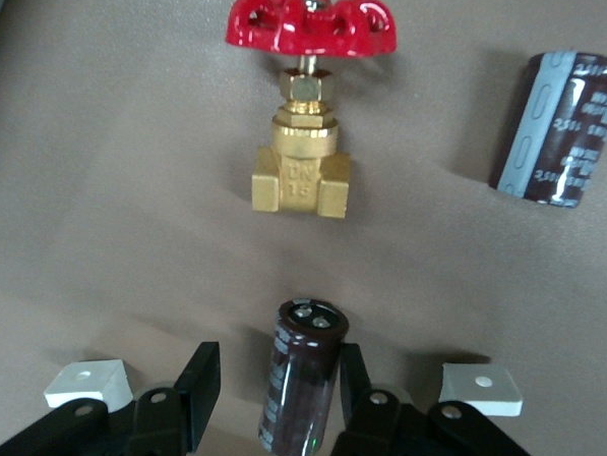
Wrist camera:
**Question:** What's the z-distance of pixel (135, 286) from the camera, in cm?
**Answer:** 17.9 cm.

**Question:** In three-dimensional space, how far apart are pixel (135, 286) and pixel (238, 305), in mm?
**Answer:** 48 mm.

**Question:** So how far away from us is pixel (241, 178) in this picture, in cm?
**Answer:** 16.2 cm.

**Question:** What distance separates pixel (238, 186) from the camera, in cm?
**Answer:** 16.2 cm.

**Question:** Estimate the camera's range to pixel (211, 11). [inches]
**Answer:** 5.7 in.

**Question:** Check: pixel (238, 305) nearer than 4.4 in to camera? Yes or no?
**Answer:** No.

